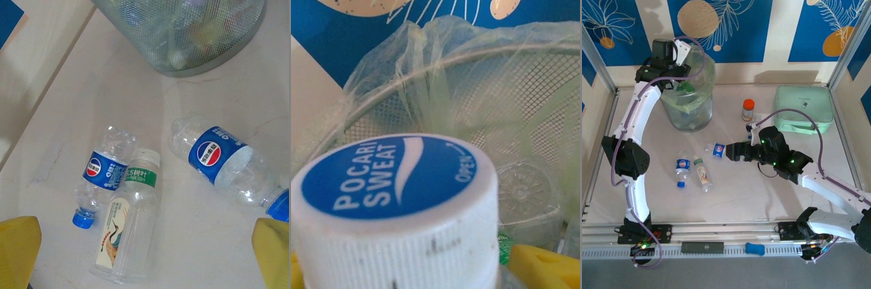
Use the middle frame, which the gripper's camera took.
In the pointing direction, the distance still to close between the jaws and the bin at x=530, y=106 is 11.3 centimeters.
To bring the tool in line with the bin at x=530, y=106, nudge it right.
